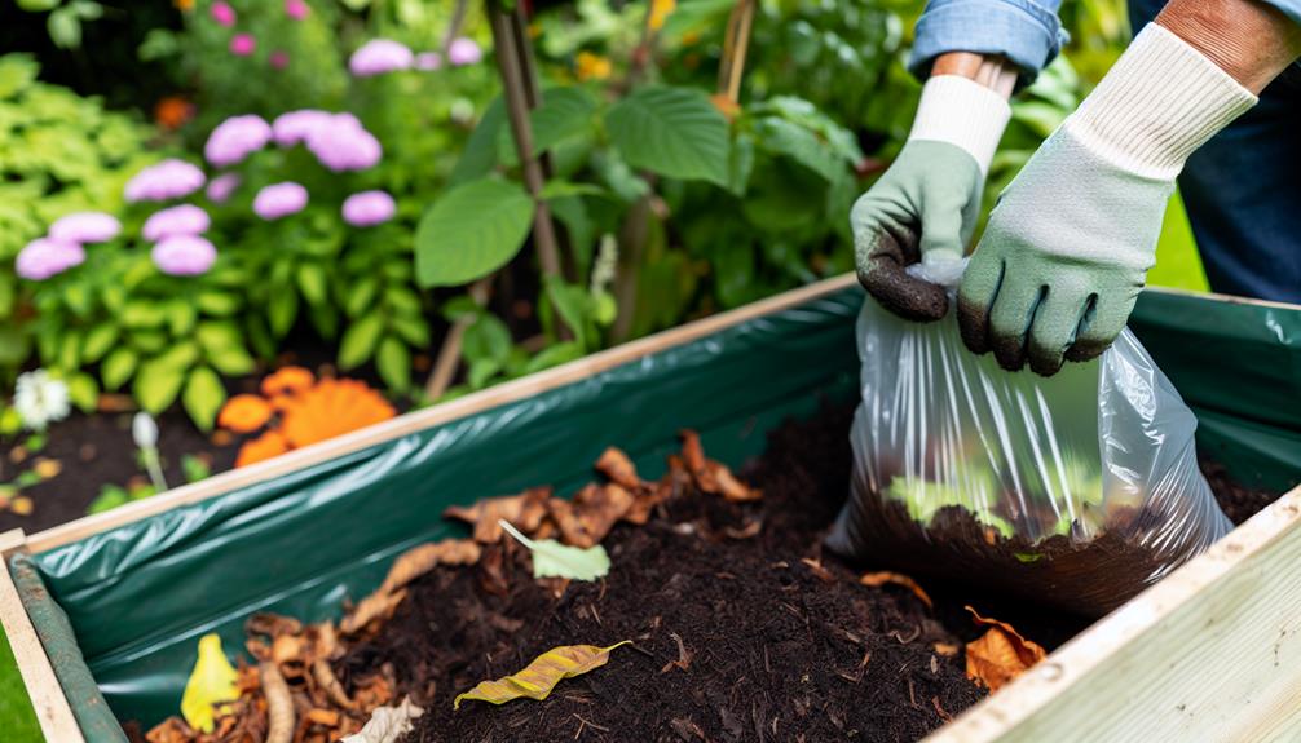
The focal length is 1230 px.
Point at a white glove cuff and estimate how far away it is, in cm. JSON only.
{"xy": [1158, 105], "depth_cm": 61.6}
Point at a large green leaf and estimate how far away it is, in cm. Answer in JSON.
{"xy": [671, 133], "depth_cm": 93.0}
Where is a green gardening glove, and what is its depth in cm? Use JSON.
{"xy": [1093, 208], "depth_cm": 63.3}
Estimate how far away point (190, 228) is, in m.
1.111
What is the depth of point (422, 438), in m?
0.860
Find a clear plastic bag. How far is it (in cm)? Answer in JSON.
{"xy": [1023, 469], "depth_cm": 71.6}
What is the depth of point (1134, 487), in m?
0.694
